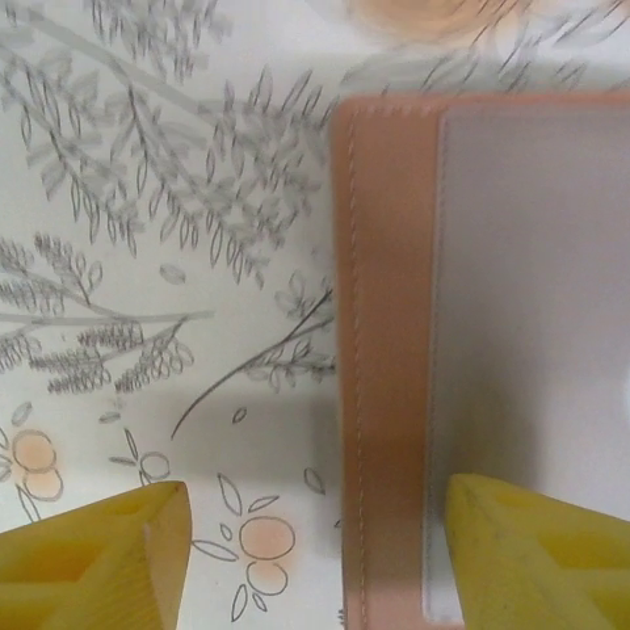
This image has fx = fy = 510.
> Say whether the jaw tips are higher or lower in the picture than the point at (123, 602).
higher
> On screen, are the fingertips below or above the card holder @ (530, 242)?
below
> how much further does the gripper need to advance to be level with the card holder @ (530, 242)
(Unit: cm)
approximately 2.4 centimetres
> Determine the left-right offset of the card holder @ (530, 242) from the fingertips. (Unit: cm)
right 4.0 centimetres
